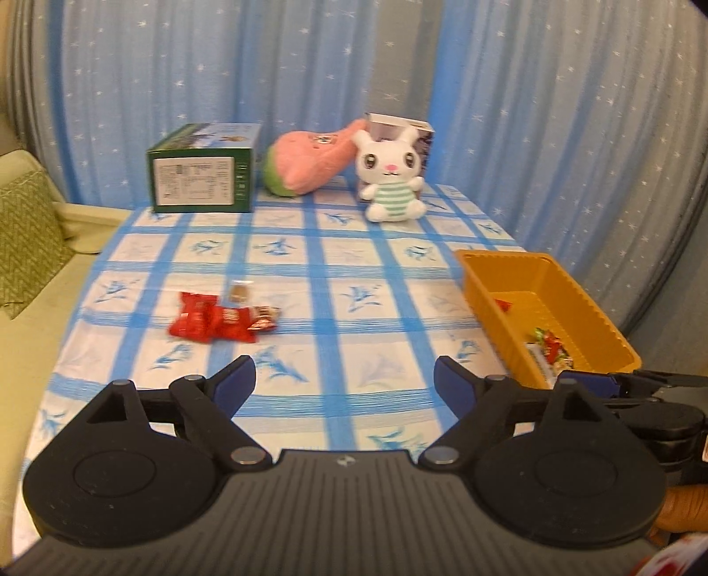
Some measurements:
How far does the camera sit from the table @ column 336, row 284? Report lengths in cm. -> Around 47.4 centimetres.
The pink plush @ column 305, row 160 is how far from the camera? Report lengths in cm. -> Around 62.4 centimetres.
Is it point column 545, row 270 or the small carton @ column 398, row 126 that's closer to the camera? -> Point column 545, row 270.
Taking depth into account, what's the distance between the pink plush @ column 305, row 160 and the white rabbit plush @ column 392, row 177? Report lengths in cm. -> Around 17.4 centimetres.
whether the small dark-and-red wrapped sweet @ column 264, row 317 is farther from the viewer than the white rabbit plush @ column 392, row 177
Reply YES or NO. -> NO.
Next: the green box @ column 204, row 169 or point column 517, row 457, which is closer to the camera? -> Point column 517, row 457.
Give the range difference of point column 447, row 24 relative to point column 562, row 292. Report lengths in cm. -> Around 19.2 centimetres.
